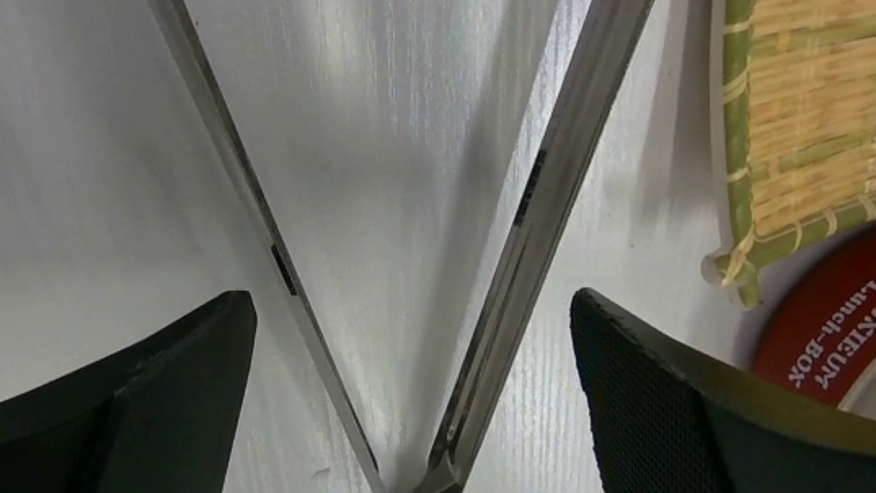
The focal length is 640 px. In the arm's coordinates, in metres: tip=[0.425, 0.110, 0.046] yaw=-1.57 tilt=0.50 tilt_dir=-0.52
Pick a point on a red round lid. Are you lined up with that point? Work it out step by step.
Red round lid: pixel (839, 341)
Going straight down, the gripper lands at: (380, 252)
Offset right in the image ≈ 0.146 m
Offset up in the image ≈ -0.042 m
Image right, in the arm's axes = (cos(yaw), sin(yaw)) = (cos(-1.57), sin(-1.57)) = (0.001, -1.000)
Image up, in the arm's axes = (-sin(yaw), cos(yaw)) = (1.000, 0.001)
Move = offset right × image right + offset up × image up = 0.146 × (0.001, -1.000) + (-0.042) × (1.000, 0.001) = (-0.042, -0.146) m
Target = tip + move = (0.425, 0.110) + (-0.042, -0.146) = (0.383, -0.036) m
Length of the move = √((-0.042)² + (-0.146)²) = 0.152 m
Lined up (within 0.02 m)? 0.152 ≥ 0.02, so no
